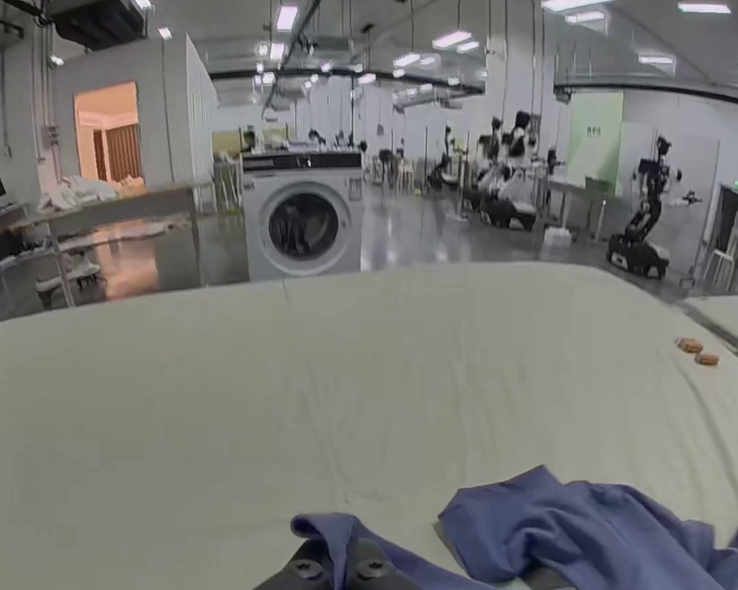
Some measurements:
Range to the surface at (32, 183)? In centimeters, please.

422.1 centimeters.

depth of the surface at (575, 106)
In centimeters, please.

486.5 centimeters.

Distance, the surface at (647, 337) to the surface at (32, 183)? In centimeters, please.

691.9 centimeters.

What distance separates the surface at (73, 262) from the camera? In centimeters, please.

242.4 centimeters.

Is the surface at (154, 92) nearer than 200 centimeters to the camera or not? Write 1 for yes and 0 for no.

0

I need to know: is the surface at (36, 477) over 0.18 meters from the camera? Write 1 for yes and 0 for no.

1

